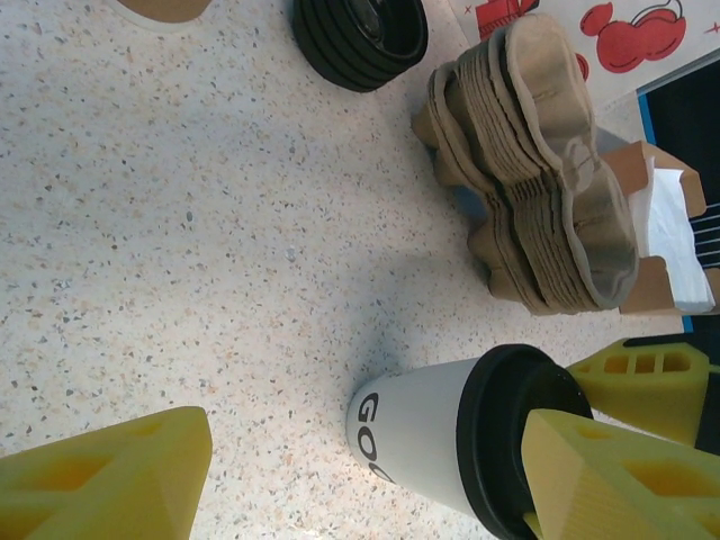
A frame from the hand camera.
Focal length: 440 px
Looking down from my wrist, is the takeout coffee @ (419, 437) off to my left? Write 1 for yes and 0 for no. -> 0
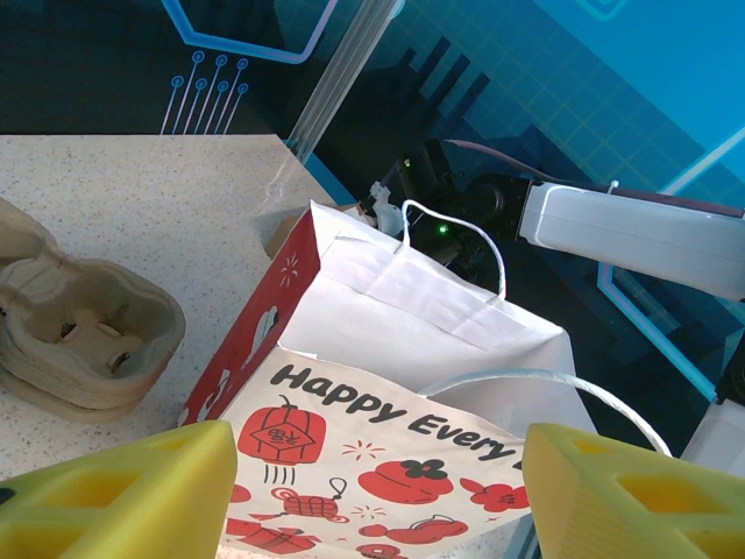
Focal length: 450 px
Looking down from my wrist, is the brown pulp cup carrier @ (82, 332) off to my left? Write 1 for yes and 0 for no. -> 1
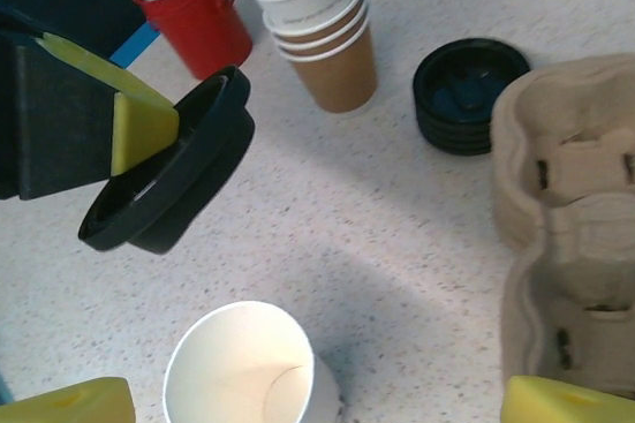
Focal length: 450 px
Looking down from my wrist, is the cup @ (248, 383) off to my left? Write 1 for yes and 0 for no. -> 1
